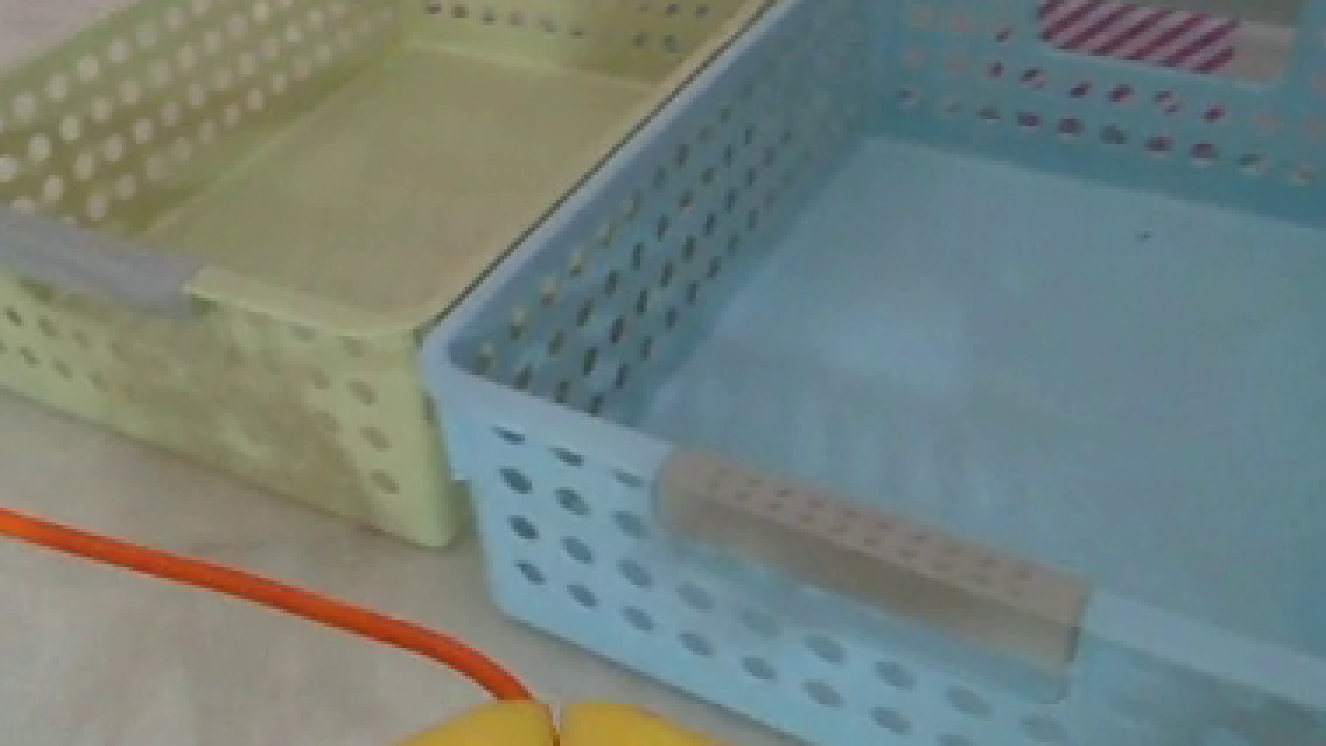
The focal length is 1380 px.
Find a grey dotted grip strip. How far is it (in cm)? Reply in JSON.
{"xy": [921, 572], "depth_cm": 23.9}
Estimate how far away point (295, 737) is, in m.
0.321
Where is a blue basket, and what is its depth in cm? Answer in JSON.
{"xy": [1016, 415], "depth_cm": 39.0}
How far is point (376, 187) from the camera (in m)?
0.523
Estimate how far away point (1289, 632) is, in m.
0.320
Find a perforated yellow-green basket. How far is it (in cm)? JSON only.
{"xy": [337, 176], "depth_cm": 53.3}
